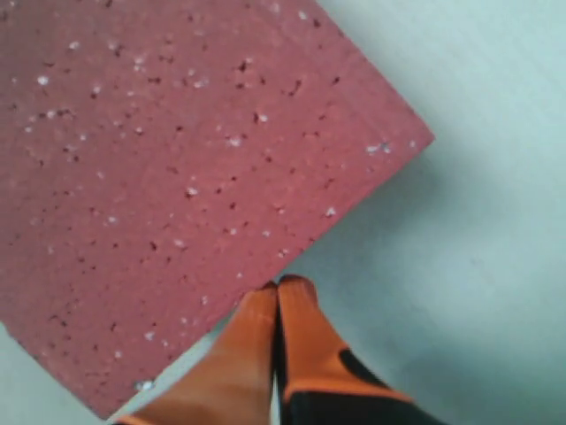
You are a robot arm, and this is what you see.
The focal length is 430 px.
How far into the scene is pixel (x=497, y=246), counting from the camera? 5.7 inches
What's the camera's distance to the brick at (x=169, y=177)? 4.1 inches
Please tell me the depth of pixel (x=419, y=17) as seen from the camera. 5.1 inches
